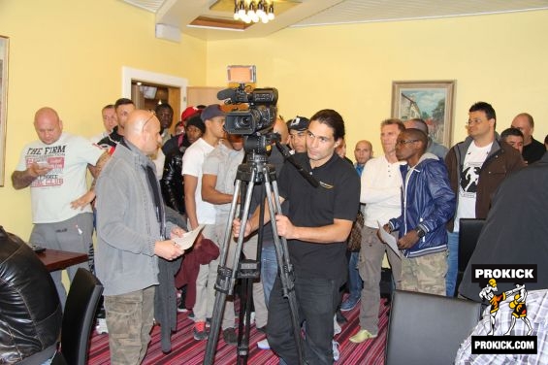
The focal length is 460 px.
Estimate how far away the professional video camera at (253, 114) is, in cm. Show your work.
Edges: (216, 96), (278, 96)
True span ~ 27.4 cm
Span in the image = 278 - 216 = 62 px
Distance = focal length * true span / span in the image = 460 * 27.4 / 62 = 203.3 cm
